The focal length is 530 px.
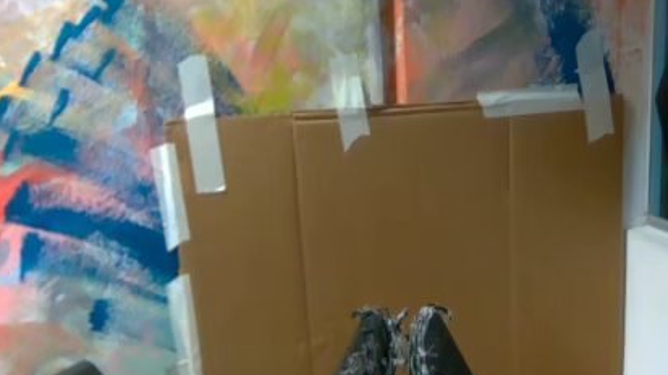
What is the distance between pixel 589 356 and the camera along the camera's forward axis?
3.232ft

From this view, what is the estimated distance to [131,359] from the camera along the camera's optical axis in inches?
39.10

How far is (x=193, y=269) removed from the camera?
0.959 metres

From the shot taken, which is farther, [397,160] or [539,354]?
[539,354]

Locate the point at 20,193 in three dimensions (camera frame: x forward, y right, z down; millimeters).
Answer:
(937, -521, 8)

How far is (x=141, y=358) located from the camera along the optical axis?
99.3cm

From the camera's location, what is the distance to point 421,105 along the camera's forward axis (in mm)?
908

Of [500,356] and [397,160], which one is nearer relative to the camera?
[397,160]

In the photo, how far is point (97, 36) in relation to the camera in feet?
2.923

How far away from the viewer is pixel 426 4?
881 mm

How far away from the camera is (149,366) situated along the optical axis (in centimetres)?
99.6

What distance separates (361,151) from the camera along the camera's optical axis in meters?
0.921

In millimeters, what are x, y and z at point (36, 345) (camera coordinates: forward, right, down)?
(989, -518, 276)

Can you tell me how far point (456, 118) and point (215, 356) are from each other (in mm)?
611

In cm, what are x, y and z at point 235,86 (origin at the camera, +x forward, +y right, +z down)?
(90.6, -16.4, -17.2)

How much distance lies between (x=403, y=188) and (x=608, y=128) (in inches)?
15.63

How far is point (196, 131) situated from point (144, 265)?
0.255m

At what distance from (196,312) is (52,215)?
29.2 centimetres

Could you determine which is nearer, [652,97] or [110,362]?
[652,97]

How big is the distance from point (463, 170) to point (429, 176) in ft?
0.206

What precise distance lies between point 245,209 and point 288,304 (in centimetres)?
19.1
